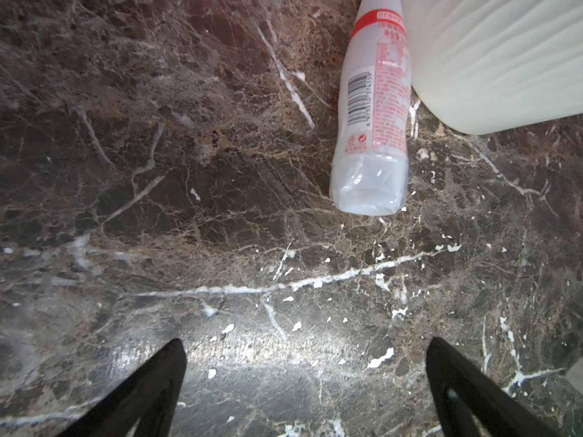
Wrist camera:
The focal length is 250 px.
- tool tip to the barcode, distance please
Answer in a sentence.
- From the end effector fingertips to the barcode it is 16.6 centimetres.
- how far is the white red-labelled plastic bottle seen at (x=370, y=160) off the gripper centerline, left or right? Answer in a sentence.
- The sideways correction needed to align the end effector with the white red-labelled plastic bottle seen at (x=370, y=160) is 4.3 centimetres to the right.
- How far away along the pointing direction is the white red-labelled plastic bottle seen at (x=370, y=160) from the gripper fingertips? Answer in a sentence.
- The approach depth from the fingertips to the white red-labelled plastic bottle seen at (x=370, y=160) is about 9.6 centimetres.
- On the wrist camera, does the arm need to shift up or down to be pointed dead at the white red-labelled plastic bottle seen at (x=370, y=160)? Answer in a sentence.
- For pointing at the white red-labelled plastic bottle seen at (x=370, y=160), the required shift in the wrist image is up.
